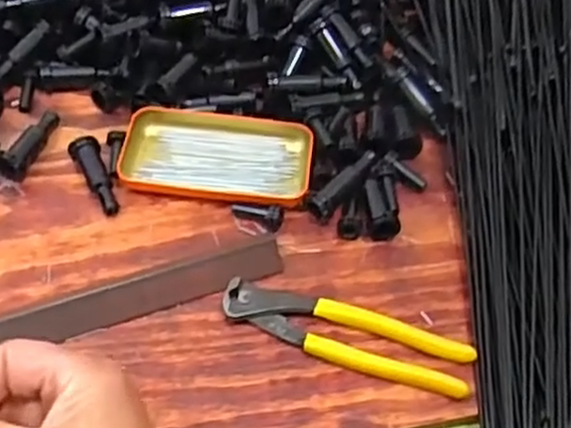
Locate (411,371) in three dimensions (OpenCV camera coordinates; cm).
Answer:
(8.1, 10.1, 46.1)

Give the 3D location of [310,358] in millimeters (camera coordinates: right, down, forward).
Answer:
(16, 95, 470)

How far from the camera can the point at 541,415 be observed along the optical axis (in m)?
0.444

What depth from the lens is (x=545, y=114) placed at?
55.3 centimetres

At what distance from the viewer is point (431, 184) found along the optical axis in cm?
57.4

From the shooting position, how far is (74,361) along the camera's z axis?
0.973ft

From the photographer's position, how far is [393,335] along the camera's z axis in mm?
480

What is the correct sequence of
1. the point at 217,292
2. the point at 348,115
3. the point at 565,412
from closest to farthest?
the point at 565,412, the point at 217,292, the point at 348,115

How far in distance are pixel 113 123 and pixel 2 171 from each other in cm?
10.0

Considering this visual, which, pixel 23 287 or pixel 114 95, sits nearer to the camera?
pixel 23 287

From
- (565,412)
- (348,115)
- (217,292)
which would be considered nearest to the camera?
(565,412)

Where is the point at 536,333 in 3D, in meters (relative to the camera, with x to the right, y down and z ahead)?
(0.162, 0.077, 0.467)

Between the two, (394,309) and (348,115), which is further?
(348,115)

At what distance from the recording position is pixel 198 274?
0.490m

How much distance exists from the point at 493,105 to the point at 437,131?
0.050 m

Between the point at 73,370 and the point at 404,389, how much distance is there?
241 millimetres

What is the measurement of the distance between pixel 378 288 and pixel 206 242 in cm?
13.0

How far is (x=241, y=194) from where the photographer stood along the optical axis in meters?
0.552

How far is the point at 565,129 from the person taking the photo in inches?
21.45

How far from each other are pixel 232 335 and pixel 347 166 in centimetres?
16.2

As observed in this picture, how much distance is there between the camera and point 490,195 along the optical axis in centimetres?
52.4

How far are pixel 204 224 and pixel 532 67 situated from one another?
0.292 meters

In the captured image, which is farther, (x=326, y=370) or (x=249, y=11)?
(x=249, y=11)
